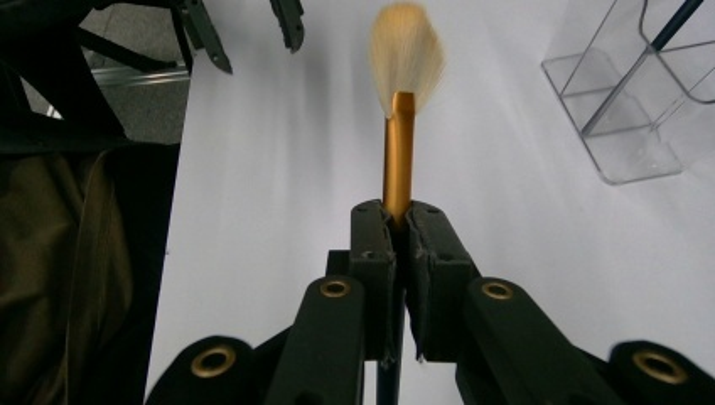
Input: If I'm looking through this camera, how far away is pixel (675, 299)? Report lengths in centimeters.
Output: That's 22.5 cm.
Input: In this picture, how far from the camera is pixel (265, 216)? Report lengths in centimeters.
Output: 27.2 cm, roughly.
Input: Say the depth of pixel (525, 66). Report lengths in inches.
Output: I'd estimate 12.5 in.
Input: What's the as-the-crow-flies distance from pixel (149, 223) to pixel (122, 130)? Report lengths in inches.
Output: roughly 9.4 in
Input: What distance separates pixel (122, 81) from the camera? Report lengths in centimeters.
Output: Depth: 113.5 cm.
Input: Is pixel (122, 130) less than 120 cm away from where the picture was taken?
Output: Yes.
